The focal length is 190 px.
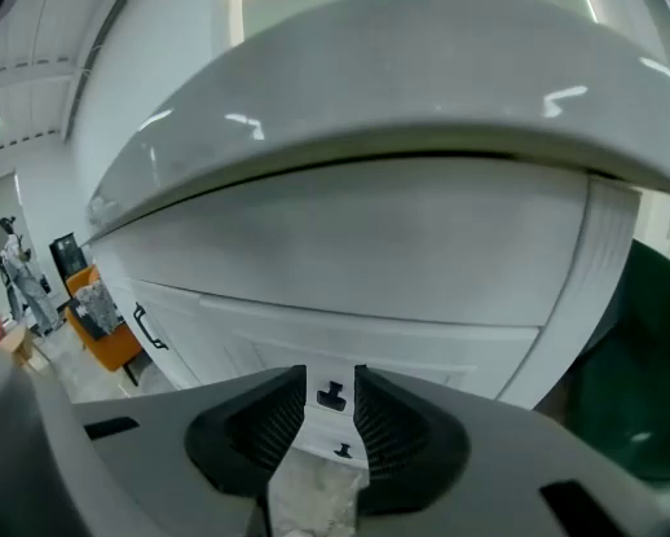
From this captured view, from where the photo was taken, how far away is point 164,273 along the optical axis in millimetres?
190

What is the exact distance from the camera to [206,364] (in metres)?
0.292

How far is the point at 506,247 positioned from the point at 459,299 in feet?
0.119

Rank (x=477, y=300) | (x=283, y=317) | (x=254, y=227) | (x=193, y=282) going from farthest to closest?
(x=193, y=282) > (x=283, y=317) > (x=254, y=227) > (x=477, y=300)

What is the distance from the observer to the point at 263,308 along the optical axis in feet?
0.495

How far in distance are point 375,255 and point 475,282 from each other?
0.055m

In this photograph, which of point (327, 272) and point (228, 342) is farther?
point (228, 342)

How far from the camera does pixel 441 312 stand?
0.340ft

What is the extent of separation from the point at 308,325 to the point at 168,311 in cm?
26.2

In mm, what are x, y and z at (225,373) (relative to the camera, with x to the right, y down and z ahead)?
(-181, 176, 273)

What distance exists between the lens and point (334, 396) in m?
0.182

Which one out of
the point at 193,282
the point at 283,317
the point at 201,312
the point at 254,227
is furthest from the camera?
the point at 201,312

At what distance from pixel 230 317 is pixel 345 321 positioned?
0.119 meters

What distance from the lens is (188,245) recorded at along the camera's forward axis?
0.482 ft

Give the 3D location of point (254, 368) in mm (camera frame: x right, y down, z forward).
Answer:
(-100, 125, 214)

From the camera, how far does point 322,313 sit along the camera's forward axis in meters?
0.134

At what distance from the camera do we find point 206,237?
13.4 cm

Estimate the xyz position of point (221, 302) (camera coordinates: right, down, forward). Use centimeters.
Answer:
(-11.0, 3.3, 17.0)

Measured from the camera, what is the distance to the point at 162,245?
0.163 m

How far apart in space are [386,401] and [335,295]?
2.64 inches

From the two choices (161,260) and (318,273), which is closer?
(318,273)

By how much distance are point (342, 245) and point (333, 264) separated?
14mm

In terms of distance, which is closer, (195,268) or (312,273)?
(312,273)
